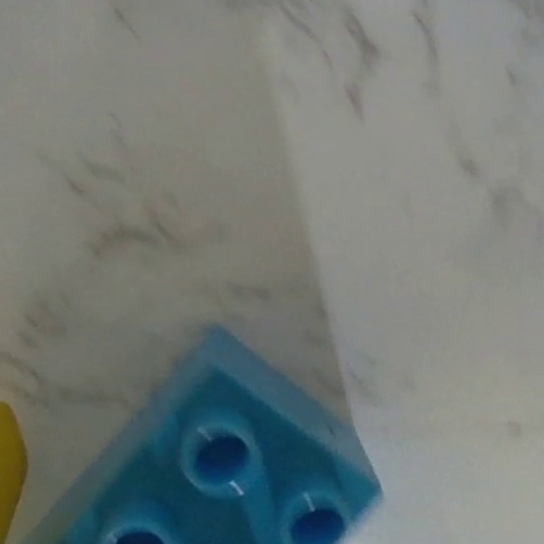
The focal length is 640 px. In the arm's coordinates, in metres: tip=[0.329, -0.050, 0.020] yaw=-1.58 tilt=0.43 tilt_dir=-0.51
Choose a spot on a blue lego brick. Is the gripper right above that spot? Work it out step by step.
Blue lego brick: pixel (207, 513)
Where the gripper would land: (339, 440)
Offset right in the picture ~ -0.020 m
Offset up in the picture ~ -0.003 m
Picture right, in the arm's axes = (cos(yaw), sin(yaw)) = (cos(-1.58), sin(-1.58)) = (-0.009, -1.000)
Picture up, in the arm's axes = (-sin(yaw), cos(yaw)) = (1.000, -0.009)
Move = offset right * picture right + offset up * picture up = -0.020 * (-0.009, -1.000) + (-0.003) * (1.000, -0.009) = (-0.003, 0.020) m
Goal = tip + move = (0.329, -0.050) + (-0.003, 0.020) = (0.326, -0.030) m
Length of the move = sqrt((-0.003)**2 + 0.020**2) = 0.02022 m
Lined up (within 0.02 m)? 0.02022 >= 0.02, so no
